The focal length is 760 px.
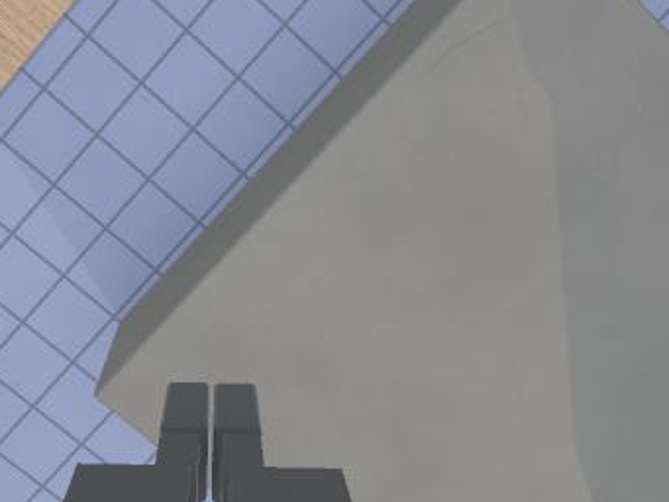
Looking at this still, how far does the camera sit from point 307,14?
26.0 cm

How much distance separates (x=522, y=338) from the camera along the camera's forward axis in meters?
0.227

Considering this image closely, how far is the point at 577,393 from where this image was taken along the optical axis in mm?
234

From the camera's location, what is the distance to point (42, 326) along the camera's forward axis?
27.1 cm

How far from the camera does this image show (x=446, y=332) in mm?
223

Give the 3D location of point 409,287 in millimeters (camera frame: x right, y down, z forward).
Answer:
(20, 10, 218)

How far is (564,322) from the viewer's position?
228 mm

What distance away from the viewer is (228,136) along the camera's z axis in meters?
0.265

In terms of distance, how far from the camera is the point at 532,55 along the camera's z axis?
0.682 ft

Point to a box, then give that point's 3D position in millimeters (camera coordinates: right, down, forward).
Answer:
[520, 295], at (52, 12, 224)

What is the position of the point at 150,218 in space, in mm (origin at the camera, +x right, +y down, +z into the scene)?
(-66, -12, 268)
